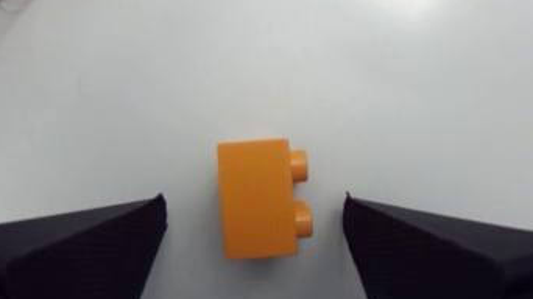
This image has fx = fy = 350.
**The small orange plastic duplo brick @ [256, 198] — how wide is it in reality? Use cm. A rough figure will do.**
Around 2 centimetres.

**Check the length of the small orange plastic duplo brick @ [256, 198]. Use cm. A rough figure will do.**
Around 3 centimetres.

